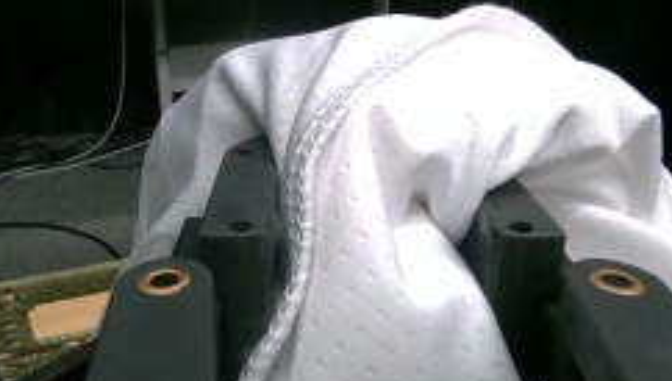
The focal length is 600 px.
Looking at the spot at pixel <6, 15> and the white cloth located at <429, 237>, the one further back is the spot at pixel <6, 15>.
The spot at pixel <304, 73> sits 10.3 centimetres from the camera.
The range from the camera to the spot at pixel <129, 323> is 6.4 centimetres.
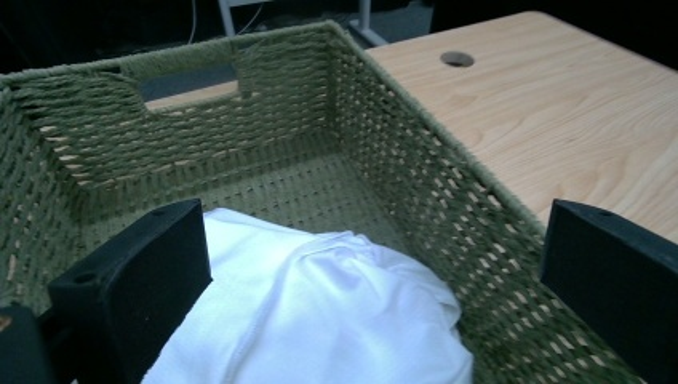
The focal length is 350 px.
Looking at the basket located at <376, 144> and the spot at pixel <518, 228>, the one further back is the basket located at <376, 144>.
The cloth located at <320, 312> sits 20.5 centimetres from the camera.
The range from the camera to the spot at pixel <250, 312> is 19.5 centimetres.
